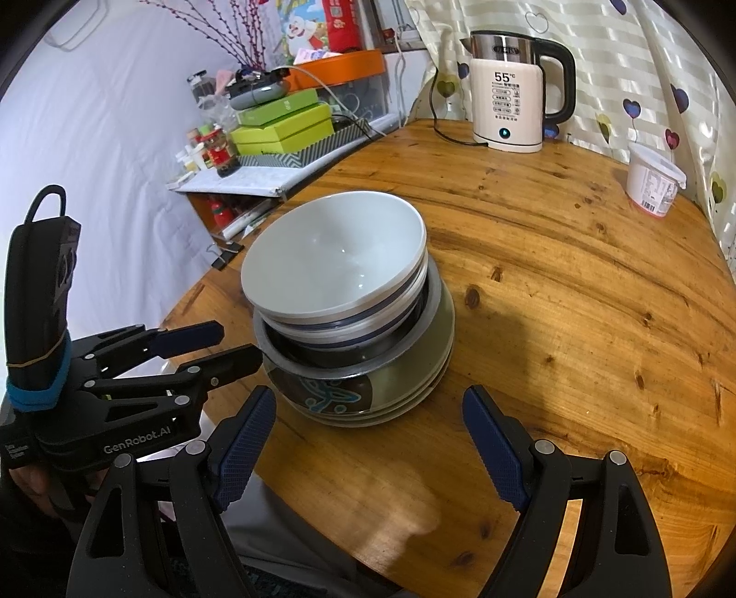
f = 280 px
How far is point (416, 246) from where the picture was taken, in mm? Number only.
157
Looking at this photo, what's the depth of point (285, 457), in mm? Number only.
183
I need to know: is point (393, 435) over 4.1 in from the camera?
yes
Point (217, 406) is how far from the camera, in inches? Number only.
8.7
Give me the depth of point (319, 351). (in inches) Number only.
5.9
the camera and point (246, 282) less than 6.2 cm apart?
no
